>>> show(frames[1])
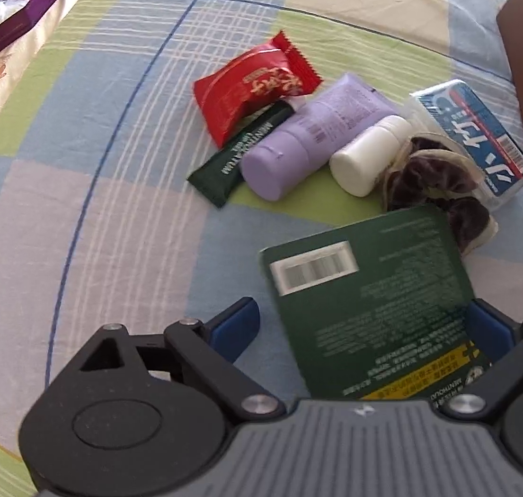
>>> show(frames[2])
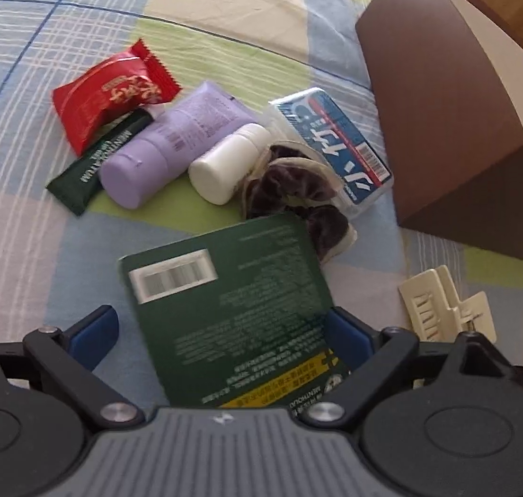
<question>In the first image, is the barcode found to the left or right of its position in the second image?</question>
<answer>right</answer>
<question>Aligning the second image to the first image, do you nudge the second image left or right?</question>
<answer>right</answer>
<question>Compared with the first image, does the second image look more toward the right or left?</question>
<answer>right</answer>
